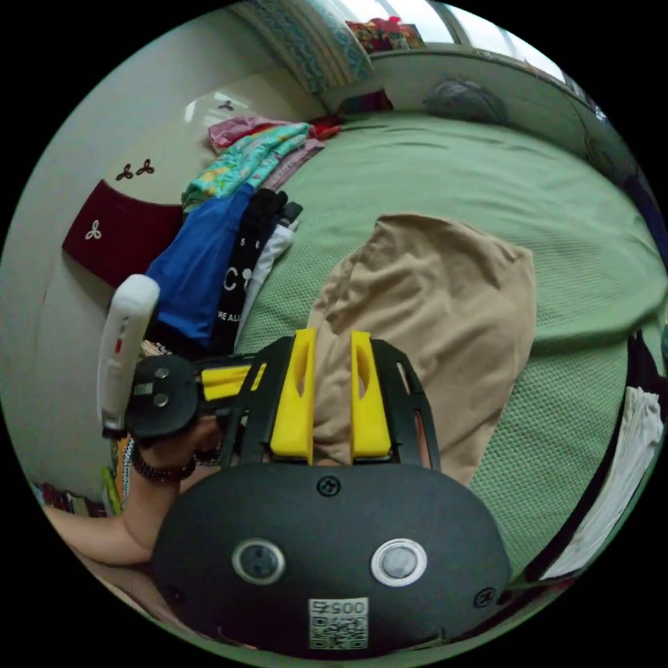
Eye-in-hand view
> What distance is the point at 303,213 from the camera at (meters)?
Roughly 0.50 m.
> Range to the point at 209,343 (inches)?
Roughly 15 in.
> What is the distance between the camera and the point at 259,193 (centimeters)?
Roughly 34 cm.
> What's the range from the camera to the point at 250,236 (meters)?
Roughly 0.35 m.
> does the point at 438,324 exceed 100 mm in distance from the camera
Yes.
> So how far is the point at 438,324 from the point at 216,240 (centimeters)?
Roughly 47 cm.
